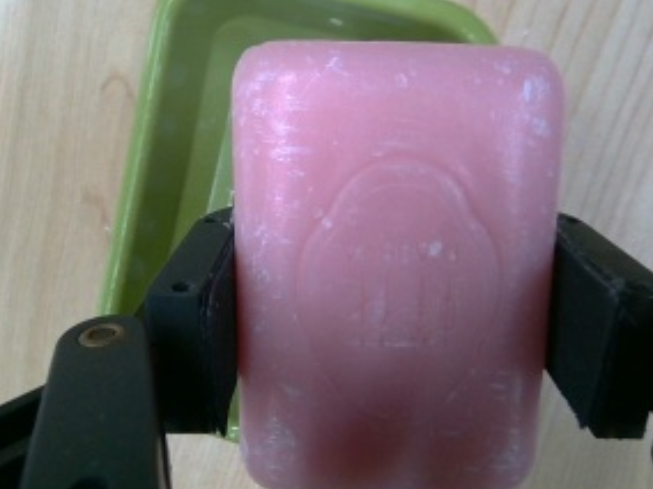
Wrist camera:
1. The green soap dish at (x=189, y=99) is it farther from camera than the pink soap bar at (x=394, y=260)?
yes
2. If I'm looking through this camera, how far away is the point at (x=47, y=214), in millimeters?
roughly 173 millimeters
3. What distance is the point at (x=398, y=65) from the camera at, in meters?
roughly 0.062 meters
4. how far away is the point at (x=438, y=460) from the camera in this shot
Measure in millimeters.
roughly 72 millimeters
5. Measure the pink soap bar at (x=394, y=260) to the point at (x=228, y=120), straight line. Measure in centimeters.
roughly 9.6 centimeters
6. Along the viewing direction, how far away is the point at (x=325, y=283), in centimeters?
roughly 6.5 centimeters
